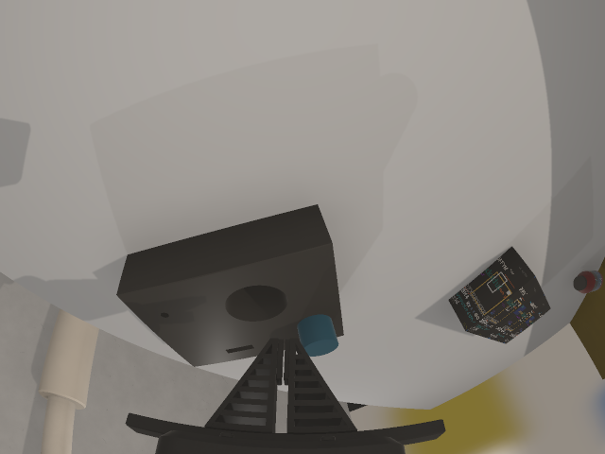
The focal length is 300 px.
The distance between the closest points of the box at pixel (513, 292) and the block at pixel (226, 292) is 153 mm.
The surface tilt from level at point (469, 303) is 90°.
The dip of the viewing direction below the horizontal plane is 48°.
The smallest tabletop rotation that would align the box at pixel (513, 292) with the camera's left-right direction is 39°.
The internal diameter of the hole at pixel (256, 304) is 40 mm.
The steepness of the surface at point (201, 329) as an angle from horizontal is 0°.
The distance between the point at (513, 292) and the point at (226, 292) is 281 mm.
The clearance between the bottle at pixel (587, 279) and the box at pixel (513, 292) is 150 mm.
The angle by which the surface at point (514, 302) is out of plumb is 90°.
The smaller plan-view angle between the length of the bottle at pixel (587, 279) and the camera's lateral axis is 17°.
